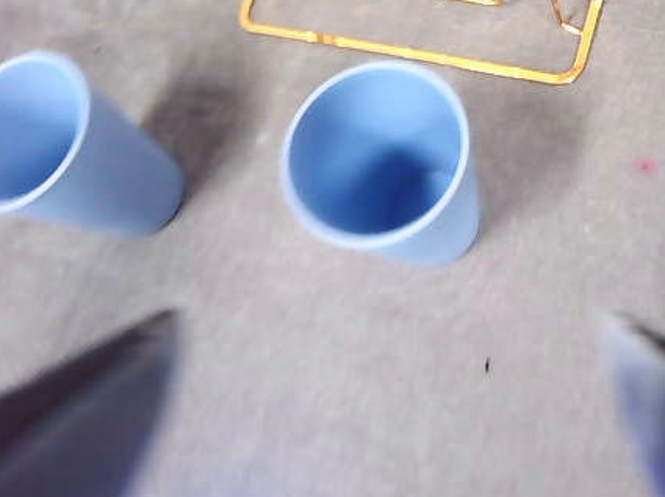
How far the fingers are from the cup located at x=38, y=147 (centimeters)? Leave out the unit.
34.8
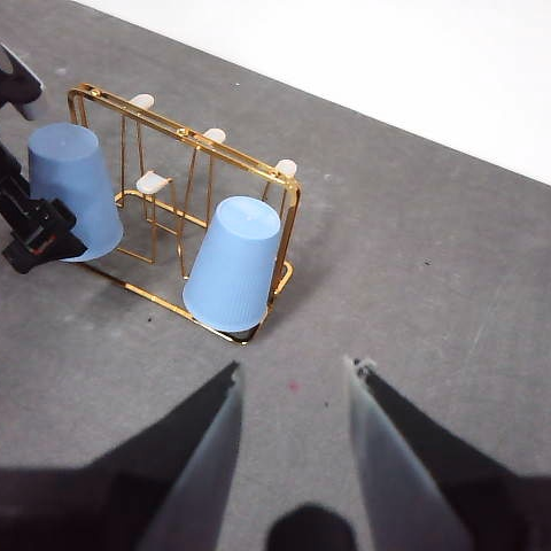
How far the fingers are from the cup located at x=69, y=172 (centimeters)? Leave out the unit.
37.2
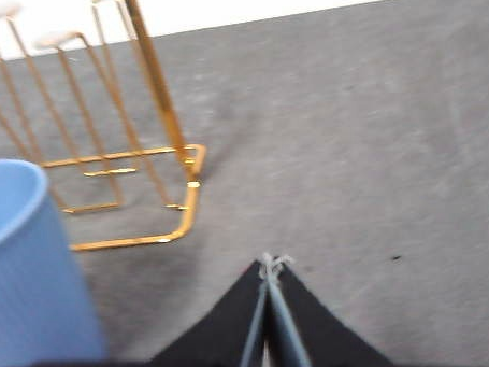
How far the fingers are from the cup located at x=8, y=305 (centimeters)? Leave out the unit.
12.3
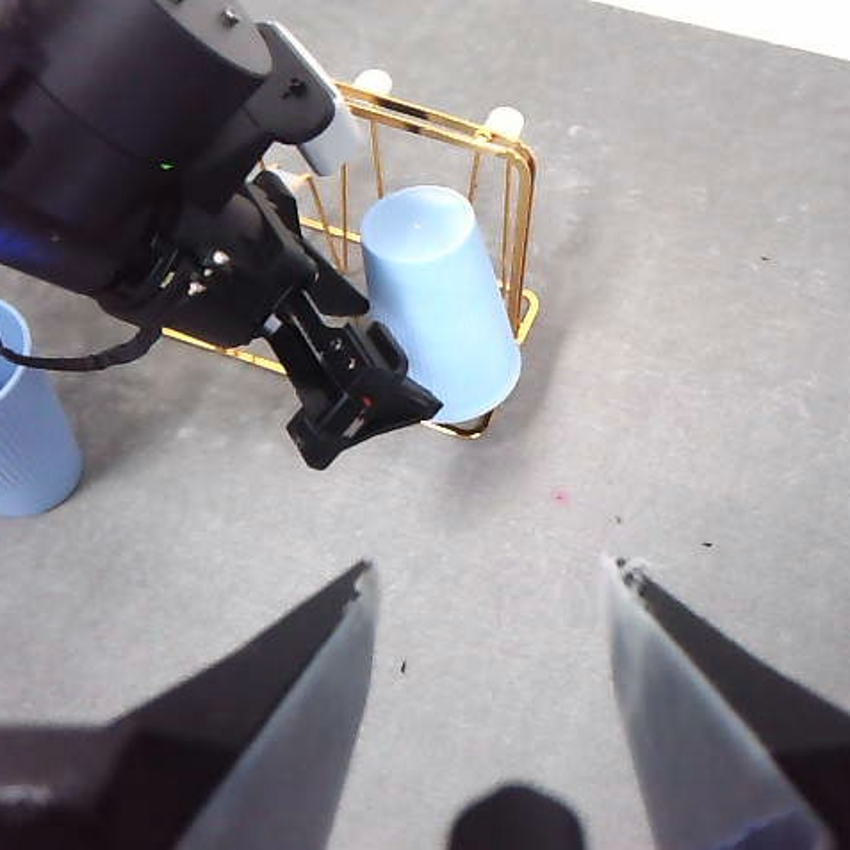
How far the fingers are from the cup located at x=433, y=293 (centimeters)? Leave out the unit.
25.9
